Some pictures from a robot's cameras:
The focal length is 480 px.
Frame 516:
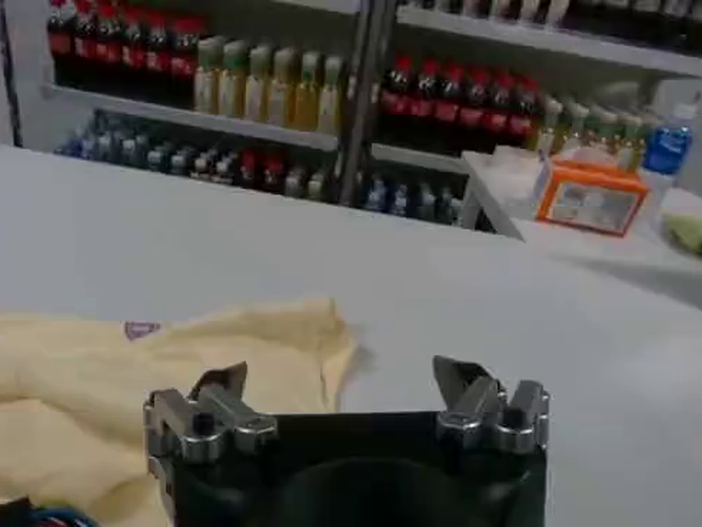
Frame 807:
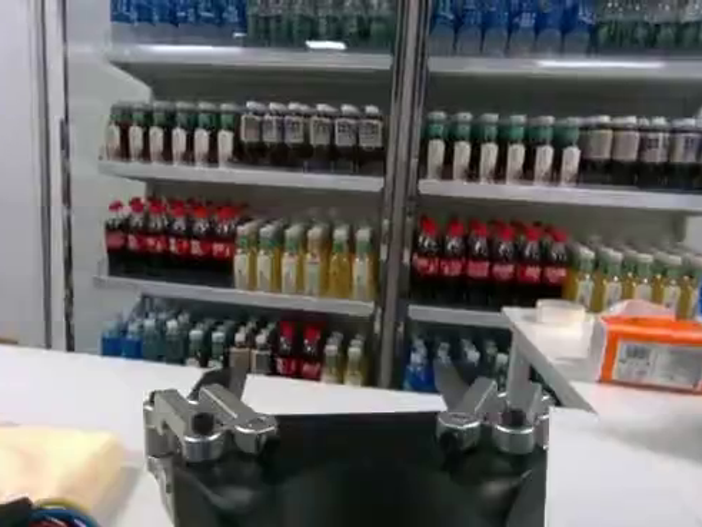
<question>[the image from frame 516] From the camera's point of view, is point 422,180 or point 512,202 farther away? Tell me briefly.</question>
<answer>It would be point 422,180.</answer>
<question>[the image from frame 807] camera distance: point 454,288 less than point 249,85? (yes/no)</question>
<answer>yes</answer>
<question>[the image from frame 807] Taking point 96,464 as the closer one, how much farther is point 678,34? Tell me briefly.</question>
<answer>Roughly 0.89 meters.</answer>
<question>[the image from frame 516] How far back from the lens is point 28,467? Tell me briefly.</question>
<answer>It's about 0.24 meters away.</answer>
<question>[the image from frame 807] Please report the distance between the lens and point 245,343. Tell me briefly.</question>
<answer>It's roughly 1.45 meters from the lens.</answer>
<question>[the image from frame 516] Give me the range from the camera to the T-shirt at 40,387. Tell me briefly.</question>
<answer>It's 0.29 meters away.</answer>
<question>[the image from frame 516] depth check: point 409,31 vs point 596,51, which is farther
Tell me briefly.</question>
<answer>The farther one is point 409,31.</answer>
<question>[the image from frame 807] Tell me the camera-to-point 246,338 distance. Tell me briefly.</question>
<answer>The camera is 1.46 meters from point 246,338.</answer>
